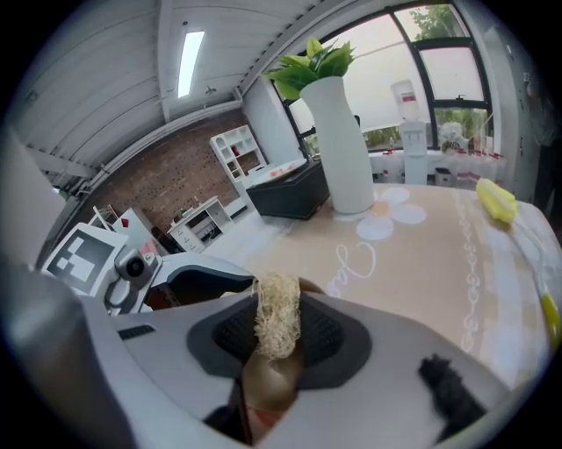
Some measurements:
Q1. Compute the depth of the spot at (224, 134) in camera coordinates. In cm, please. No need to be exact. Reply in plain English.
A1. Seen from the camera, the spot at (224, 134) lies at a depth of 256 centimeters.

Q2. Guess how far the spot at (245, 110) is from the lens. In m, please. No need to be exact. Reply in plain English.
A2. The range from the camera to the spot at (245, 110) is 2.76 meters.

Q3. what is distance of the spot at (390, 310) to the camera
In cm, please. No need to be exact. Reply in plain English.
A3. The spot at (390, 310) sits 10 centimeters from the camera.

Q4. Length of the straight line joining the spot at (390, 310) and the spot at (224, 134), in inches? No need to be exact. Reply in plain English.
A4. Between the spot at (390, 310) and the spot at (224, 134), the distance is 143 inches.

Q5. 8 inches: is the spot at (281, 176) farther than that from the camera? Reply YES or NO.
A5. YES

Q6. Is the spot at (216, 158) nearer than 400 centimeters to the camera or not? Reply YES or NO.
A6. YES

